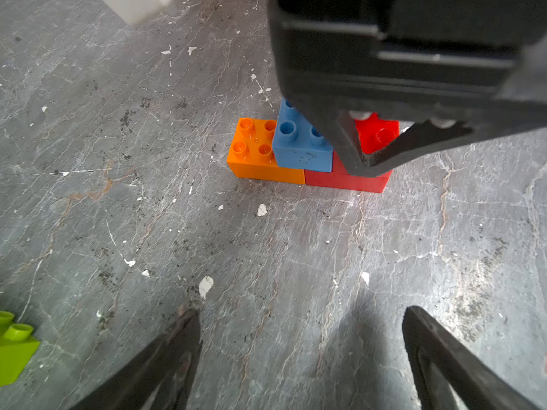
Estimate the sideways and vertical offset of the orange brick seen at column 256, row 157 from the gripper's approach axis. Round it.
3 centimeters left, 4 centimeters up.

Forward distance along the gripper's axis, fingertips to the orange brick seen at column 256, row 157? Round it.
About 7 centimeters.

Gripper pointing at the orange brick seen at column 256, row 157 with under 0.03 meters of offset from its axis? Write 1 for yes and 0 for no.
0

